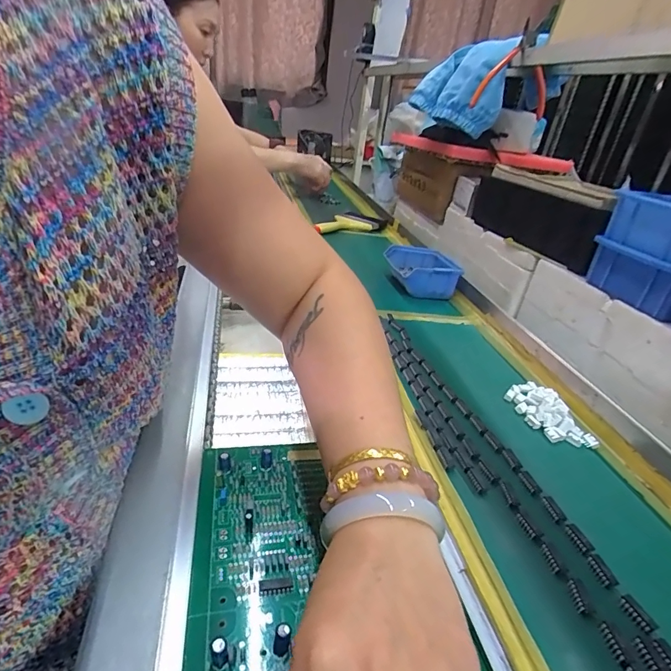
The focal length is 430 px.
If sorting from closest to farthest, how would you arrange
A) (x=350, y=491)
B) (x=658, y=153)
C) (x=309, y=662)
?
(x=309, y=662), (x=350, y=491), (x=658, y=153)

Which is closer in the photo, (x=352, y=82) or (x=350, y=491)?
(x=350, y=491)

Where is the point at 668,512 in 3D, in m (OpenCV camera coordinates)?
(0.254, 0.135, 0.324)

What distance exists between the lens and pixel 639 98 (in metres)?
1.673

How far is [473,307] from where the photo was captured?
0.598m

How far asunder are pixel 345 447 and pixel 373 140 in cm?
173.2

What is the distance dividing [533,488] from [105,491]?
0.294 metres

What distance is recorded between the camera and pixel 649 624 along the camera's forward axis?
23.3 centimetres

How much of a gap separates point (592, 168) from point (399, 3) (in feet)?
3.738

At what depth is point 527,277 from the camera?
656 millimetres

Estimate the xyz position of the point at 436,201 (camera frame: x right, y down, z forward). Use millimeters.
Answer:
(222, -294, 934)

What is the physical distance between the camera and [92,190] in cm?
20.7

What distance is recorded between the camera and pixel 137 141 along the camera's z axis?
229 mm

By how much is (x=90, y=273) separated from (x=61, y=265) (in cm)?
1.3

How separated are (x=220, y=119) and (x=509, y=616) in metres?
0.337

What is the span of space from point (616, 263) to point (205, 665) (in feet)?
1.857

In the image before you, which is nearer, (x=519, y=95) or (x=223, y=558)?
(x=223, y=558)

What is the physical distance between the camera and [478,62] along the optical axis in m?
0.767

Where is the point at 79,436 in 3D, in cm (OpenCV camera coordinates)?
(-12.6, 5.0, 21.0)

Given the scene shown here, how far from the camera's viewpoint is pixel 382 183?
1216 mm

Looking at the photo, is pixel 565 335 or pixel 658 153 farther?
pixel 658 153

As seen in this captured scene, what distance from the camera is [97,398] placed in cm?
21.3

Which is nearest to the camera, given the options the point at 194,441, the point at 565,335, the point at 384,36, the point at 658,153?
the point at 194,441
